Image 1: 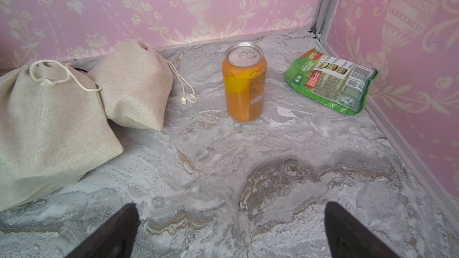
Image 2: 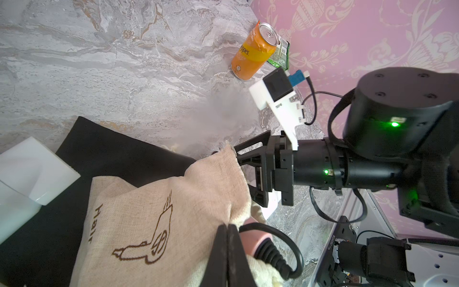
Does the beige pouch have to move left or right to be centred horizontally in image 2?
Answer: right
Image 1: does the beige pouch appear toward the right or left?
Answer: left
